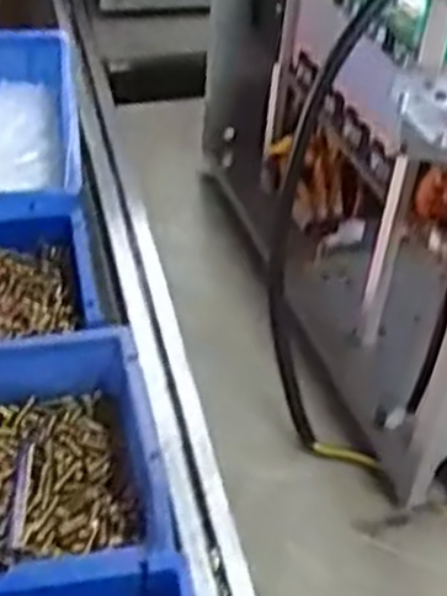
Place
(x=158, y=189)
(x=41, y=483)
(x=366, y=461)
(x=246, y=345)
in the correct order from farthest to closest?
(x=158, y=189), (x=246, y=345), (x=366, y=461), (x=41, y=483)

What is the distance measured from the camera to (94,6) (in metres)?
1.224

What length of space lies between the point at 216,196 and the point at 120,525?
1.395 feet

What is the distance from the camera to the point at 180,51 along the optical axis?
4.127 feet

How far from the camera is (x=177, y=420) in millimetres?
724

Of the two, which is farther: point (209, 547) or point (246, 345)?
point (246, 345)

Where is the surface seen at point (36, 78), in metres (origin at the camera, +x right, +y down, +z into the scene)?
(-0.193, -0.226, 0.985)

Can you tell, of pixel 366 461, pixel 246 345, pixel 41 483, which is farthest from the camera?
pixel 246 345

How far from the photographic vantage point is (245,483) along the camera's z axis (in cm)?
67.4

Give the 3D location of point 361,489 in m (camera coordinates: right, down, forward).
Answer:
(0.097, 0.136, 0.688)

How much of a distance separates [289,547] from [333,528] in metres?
0.038

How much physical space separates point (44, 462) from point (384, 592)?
23.6 centimetres

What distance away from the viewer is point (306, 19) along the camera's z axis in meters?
0.800

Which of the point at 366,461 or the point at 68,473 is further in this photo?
the point at 366,461

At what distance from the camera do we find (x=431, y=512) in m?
0.660

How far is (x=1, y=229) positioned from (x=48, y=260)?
47 millimetres

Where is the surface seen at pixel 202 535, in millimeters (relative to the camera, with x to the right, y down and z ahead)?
(-14, 161, 646)

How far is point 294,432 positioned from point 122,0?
72.7cm

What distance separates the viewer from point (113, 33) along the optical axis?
120.0 centimetres

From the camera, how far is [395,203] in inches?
27.04

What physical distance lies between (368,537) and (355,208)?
0.302 meters

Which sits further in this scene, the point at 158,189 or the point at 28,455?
the point at 158,189

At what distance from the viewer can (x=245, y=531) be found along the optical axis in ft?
2.093
